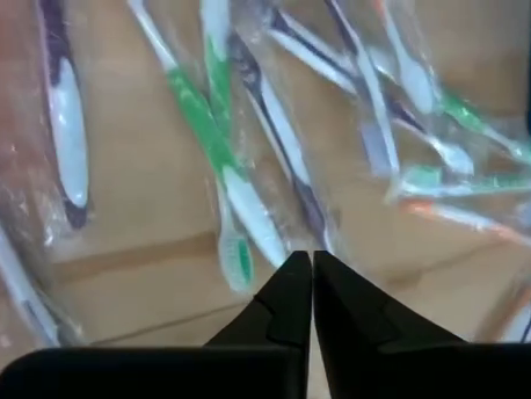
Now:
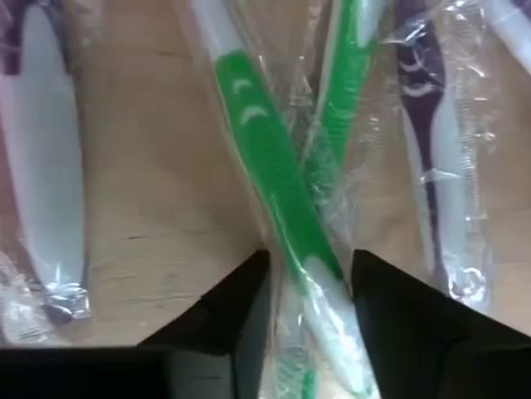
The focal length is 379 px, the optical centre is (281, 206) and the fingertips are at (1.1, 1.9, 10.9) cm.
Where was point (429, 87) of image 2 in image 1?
[254, 77]
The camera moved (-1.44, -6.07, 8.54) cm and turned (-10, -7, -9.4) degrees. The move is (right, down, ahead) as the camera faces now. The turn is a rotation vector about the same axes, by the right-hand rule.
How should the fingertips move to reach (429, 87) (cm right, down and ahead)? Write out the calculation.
In image 1: (254, 77)
Lens distortion: small
Corrected for the turn = (254, 77) rotated by (10, 7, 9.4) degrees = (329, -2)
Parallax in x = 329 - 429 = -100 px
Pixels from centre = 329 - 281 = 48 px
Depth = (focal length * move right - pixels from centre * move ahead) / parallax = (379 * (-1.44) - 48 * 8.54) / (-100) = (-545.76 - 409.92) / (-100) = -955.68 / (-100) = 9.6 cm
Right of the camera = (x - centre x) * depth / focal length = (429 - 281) * 9.6 / 379 = 3.7 cm
Down from the camera = (y - centre y) * depth / focal length = (87 - 206) * 9.6 / 379 = -3.0 cm
Offset = (right, down, depth) - fingertips = (3.7, -3.0, 9.6) - (1.1, 1.9, 10.9) = (2.6, -4.9, -1.3) cm
Is that point where the fingertips would close? no
